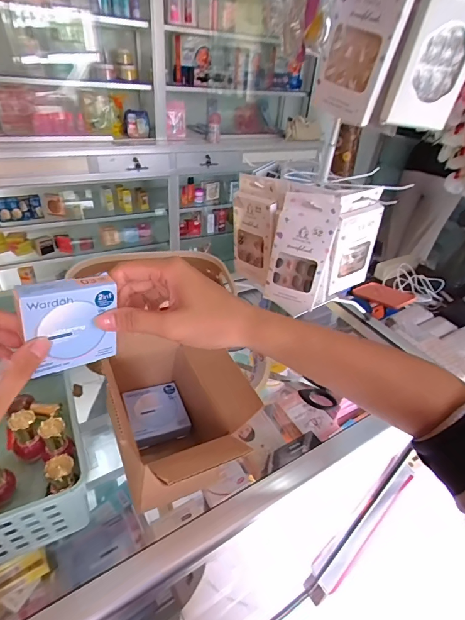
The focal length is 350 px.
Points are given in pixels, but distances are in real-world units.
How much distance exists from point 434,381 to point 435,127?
27.2 cm

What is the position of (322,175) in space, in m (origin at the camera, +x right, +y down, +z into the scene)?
(0.124, -0.185, 0.482)

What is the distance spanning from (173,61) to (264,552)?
220.1 centimetres

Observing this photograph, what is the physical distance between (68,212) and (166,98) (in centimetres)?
71.3

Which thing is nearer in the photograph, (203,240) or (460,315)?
(460,315)

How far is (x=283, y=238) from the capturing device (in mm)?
427

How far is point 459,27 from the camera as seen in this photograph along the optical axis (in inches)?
12.08

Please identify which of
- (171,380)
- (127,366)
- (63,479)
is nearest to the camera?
(63,479)

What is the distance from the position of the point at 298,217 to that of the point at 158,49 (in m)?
1.556

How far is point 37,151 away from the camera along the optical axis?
1489 mm

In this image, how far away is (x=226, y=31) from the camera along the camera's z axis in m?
1.701

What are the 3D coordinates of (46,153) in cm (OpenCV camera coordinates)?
(-80.0, -67.0, 149.8)

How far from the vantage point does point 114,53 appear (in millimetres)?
1571

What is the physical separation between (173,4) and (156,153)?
0.635m

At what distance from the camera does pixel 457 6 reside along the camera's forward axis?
0.972 feet

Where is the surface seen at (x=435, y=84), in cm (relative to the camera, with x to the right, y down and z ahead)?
(19.8, -22.0, 34.0)

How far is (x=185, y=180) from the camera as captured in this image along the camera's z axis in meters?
1.852

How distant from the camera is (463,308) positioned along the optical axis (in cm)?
100.7

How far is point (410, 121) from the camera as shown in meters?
0.412

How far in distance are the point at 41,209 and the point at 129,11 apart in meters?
0.893

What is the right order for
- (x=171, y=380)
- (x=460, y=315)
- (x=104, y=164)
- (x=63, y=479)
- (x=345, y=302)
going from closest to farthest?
(x=63, y=479), (x=171, y=380), (x=345, y=302), (x=460, y=315), (x=104, y=164)

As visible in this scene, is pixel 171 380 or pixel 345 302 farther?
pixel 345 302

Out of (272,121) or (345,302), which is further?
(272,121)
